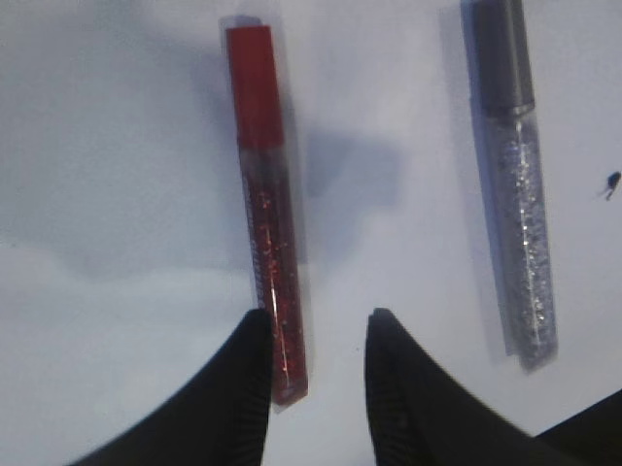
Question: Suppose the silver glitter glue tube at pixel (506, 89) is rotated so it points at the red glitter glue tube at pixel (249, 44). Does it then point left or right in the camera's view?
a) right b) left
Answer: b) left

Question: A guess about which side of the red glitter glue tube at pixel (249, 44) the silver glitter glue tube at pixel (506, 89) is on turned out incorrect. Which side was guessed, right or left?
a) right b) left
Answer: b) left

